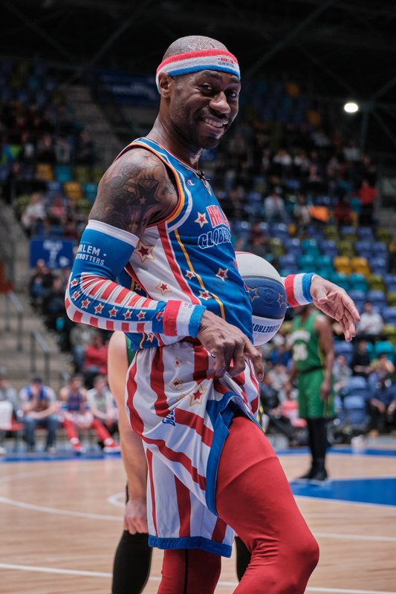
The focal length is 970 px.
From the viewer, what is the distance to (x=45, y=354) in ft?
49.6

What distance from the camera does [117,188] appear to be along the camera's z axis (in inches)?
99.7

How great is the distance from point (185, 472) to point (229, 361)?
355mm

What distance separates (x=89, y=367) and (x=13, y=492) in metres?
6.01

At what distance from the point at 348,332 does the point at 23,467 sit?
929cm

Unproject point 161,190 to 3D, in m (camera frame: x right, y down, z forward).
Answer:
(-0.10, -0.28, 2.55)

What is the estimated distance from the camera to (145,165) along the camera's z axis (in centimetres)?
256

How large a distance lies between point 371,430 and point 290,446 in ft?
8.44

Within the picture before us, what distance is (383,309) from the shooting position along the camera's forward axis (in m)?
20.0

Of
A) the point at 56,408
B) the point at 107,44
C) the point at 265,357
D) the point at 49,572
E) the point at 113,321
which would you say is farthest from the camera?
the point at 107,44

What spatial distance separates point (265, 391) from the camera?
14891mm

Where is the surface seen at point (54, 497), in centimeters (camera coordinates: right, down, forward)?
(-128, 180, 868)

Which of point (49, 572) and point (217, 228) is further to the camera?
point (49, 572)

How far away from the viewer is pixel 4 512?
7.69m

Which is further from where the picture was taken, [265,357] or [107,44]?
[107,44]

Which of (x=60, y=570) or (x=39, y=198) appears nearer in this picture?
(x=60, y=570)

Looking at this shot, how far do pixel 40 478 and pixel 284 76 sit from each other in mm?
19089

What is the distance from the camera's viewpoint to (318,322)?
30.8 feet

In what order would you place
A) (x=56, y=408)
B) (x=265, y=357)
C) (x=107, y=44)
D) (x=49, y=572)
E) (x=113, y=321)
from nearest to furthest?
(x=113, y=321), (x=49, y=572), (x=56, y=408), (x=265, y=357), (x=107, y=44)

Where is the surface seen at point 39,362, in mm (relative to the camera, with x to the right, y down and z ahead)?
(-2686, 1116, 16484)

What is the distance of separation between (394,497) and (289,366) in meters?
7.98

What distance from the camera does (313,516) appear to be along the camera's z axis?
720 cm

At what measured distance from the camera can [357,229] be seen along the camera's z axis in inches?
898
